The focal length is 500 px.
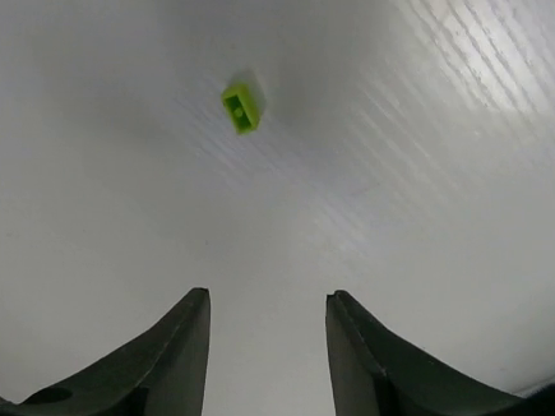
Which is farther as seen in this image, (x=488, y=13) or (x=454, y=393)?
(x=488, y=13)

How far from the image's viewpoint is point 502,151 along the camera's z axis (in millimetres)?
184

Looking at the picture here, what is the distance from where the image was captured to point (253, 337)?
25.2 centimetres

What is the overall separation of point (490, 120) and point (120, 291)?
0.182 m

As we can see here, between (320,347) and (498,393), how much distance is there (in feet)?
0.598

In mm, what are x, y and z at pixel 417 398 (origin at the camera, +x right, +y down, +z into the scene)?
(19, 26, 68)

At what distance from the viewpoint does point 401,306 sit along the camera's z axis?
229 mm

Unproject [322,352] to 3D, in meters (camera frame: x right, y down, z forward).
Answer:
(0.023, 0.074, 0.252)

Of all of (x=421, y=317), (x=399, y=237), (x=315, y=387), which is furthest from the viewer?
(x=315, y=387)

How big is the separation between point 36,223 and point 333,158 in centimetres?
14.0

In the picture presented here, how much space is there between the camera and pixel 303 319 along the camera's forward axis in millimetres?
241

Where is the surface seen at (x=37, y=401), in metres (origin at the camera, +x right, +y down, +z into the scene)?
(-0.035, 0.028, 0.071)

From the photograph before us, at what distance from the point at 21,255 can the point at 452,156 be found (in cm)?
20.2

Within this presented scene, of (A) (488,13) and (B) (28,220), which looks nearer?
(A) (488,13)

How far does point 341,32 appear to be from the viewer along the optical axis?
0.169 m

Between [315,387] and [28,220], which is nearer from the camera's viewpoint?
[28,220]

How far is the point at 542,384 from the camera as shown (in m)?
0.245

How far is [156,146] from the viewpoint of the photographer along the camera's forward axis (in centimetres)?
20.1

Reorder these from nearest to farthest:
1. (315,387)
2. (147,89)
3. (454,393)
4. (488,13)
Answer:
(454,393) < (488,13) < (147,89) < (315,387)

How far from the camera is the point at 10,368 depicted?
292 mm

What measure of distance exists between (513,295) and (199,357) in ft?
0.497

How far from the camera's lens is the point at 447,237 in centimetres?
20.7

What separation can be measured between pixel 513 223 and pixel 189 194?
132mm
